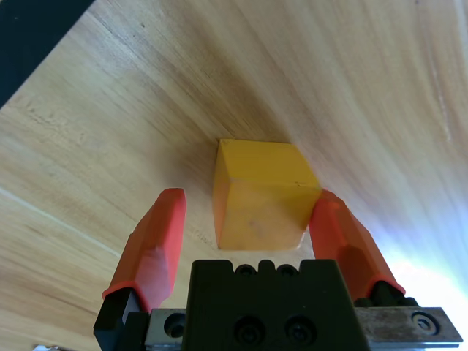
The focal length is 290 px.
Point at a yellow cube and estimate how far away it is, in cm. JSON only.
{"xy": [267, 189], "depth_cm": 11.5}
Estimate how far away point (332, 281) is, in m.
0.076
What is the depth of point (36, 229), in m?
0.157
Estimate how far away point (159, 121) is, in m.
0.134
